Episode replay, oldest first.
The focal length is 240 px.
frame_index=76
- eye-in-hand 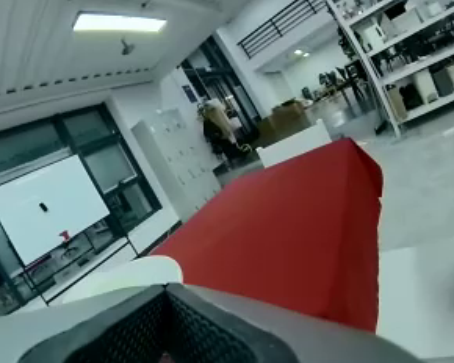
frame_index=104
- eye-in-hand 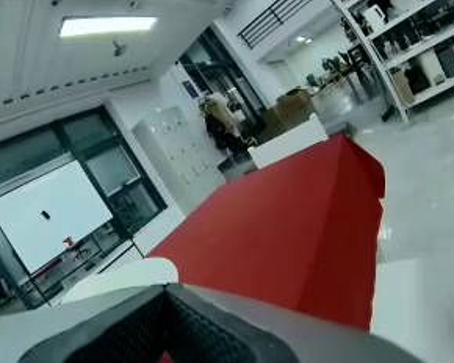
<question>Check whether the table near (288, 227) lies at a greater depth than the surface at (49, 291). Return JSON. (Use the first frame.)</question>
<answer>{"answer": false}</answer>
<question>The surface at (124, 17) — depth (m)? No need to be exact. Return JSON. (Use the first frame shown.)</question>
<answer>{"answer_m": 1.7}</answer>
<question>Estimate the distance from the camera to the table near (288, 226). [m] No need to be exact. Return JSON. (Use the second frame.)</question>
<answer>{"answer_m": 0.4}</answer>
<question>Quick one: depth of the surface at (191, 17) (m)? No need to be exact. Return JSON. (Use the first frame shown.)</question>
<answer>{"answer_m": 3.0}</answer>
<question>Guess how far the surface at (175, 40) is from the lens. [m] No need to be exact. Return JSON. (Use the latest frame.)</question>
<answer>{"answer_m": 3.4}</answer>
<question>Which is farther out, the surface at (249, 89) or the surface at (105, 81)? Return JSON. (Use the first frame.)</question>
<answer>{"answer": "surface at (249, 89)"}</answer>
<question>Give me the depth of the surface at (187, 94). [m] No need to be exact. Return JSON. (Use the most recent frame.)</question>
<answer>{"answer_m": 4.5}</answer>
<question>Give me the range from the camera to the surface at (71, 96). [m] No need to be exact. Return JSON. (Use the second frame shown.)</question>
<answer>{"answer_m": 2.6}</answer>
